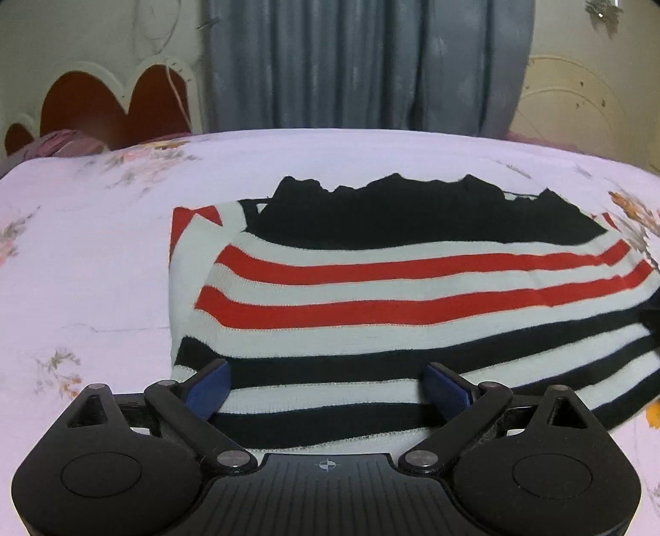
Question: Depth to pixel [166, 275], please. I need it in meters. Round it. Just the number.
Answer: 0.18

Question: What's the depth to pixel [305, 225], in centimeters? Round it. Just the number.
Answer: 23

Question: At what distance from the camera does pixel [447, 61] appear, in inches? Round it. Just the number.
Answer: 43

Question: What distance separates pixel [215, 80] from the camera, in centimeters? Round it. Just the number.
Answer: 117

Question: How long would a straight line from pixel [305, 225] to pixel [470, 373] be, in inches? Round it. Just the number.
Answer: 6

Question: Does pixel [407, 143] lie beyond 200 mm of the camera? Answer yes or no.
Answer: yes

